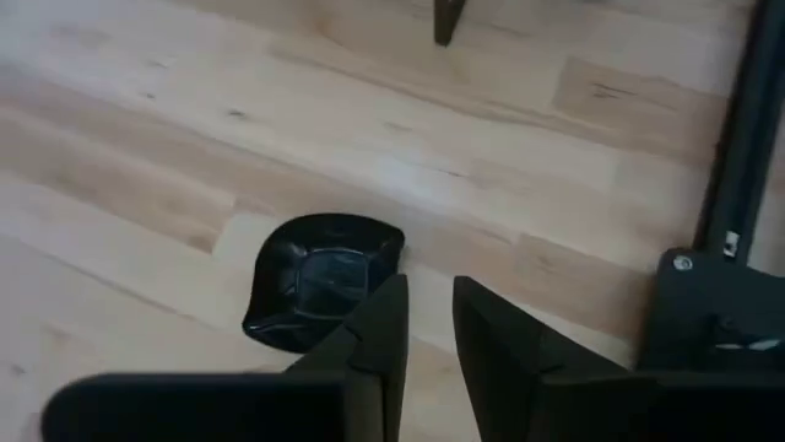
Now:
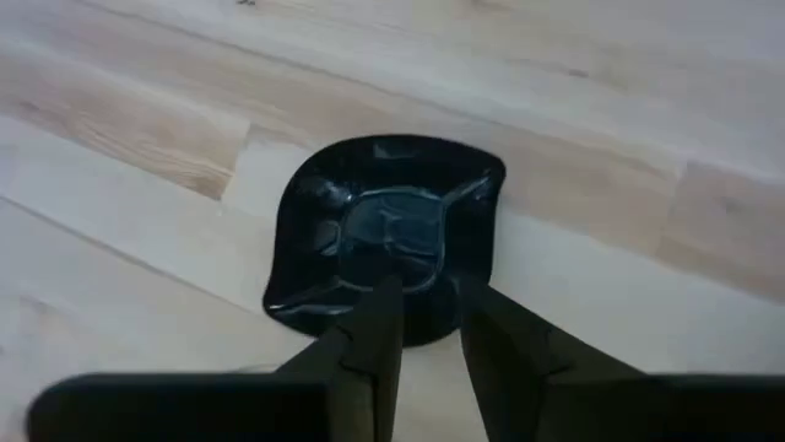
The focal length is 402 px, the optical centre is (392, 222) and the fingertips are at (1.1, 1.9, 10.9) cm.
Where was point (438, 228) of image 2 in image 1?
[364, 275]
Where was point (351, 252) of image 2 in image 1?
[305, 290]
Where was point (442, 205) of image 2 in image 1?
[365, 260]
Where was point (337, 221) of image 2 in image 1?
[296, 270]
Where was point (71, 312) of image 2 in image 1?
[85, 336]
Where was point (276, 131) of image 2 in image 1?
[255, 206]
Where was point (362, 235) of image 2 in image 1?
[312, 279]
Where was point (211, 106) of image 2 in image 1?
[206, 185]
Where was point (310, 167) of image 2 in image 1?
[280, 233]
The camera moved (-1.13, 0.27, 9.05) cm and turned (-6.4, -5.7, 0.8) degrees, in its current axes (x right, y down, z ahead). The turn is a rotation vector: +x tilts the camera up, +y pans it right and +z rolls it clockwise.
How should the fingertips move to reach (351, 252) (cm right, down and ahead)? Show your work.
In image 1: (305, 290)
Lens distortion: small
Corrected for the turn = (305, 290) rotated by (6.4, 5.7, -0.8) degrees = (348, 245)
Shift in y = 245 − 252 = -7 px, too small to triangulate
Estimated depth ≈ 15.8 cm
Right of the camera = (x − centre x) × depth / focal length = (351 − 392) × 15.8 / 402 = -1.6 cm
Down from the camera = (y − centre y) × depth / focal length = (252 − 222) × 15.8 / 402 = 1.2 cm
Offset = (right, down, depth) − fingertips = (-1.6, 1.2, 15.8) − (1.1, 1.9, 10.9) = (-2.7, -0.7, 4.9) cm
Between the fingers? no
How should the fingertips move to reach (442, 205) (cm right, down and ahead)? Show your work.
In image 1: (365, 260)
Lens distortion: small
Corrected for the turn = (365, 260) rotated by (6.4, 5.7, -0.8) degrees = (405, 215)
Shift in x = 405 − 442 = -37 px
Pixels from centre = 405 − 392 = 13 px
Depth = (focal length × move right − pixels from centre × move ahead) / shift = (402 × (-1.13) − 13 × 9.05) / (-37) = (-454.26 − 117.65) / (-37) = -571.91 / (-37) = 15.5 cm
Right of the camera = (x − centre x) × depth / focal length = (442 − 392) × 15.5 / 402 = 1.9 cm
Down from the camera = (y − centre y) × depth / focal length = (205 − 222) × 15.5 / 402 = -0.7 cm
Offset = (right, down, depth) − fingertips = (1.9, -0.7, 15.5) − (1.1, 1.9, 10.9) = (0.8, -2.6, 4.6) cm
Between the fingers? no
